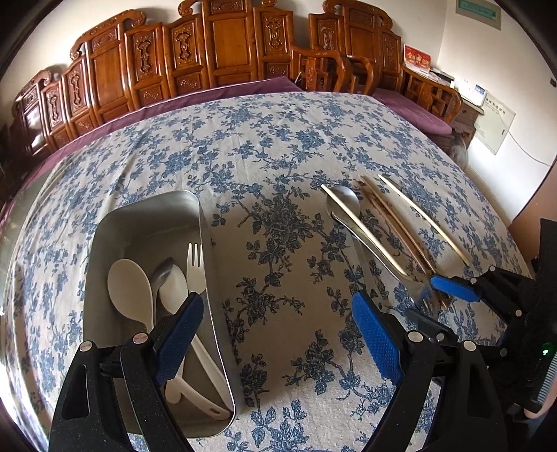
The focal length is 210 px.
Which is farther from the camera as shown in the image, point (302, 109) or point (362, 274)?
point (302, 109)

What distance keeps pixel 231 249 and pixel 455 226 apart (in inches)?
12.65

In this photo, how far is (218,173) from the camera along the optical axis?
286mm

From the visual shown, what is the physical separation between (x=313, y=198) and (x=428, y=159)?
0.308m

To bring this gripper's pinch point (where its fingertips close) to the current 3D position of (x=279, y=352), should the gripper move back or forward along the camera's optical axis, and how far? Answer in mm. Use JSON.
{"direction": "forward", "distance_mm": 30}

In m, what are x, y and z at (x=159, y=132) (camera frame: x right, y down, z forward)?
(-0.259, -0.228, 0.376)

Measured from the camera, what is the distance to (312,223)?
0.237 metres

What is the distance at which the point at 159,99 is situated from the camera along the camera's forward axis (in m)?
0.846

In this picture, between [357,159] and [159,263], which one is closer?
[159,263]

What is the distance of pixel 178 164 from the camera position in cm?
30.1

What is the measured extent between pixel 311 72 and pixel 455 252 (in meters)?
0.929

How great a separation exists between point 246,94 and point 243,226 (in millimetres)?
809

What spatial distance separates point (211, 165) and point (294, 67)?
1005mm

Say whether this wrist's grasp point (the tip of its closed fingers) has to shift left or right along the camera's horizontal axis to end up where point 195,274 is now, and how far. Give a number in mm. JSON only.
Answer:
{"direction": "left", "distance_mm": 77}

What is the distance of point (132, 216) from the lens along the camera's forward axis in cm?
19.0

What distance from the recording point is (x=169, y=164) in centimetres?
30.2

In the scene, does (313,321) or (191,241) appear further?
(191,241)

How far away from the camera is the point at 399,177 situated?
0.980ft

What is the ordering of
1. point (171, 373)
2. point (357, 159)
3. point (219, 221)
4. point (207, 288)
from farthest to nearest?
point (357, 159) → point (219, 221) → point (207, 288) → point (171, 373)

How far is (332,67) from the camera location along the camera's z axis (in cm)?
64.2

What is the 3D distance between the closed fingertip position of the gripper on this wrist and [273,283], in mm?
67

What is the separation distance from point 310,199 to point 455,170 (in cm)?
37.7

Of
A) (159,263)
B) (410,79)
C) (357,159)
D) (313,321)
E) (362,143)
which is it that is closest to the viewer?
(313,321)

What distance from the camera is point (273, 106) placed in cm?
43.7

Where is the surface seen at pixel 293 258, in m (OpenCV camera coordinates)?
(0.015, 0.022, 0.212)

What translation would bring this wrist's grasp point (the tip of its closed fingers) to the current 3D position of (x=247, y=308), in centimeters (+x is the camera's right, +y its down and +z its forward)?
(-2.7, 2.9, 5.1)

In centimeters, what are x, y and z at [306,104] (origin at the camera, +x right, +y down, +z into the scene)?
(6.9, -32.4, 45.1)
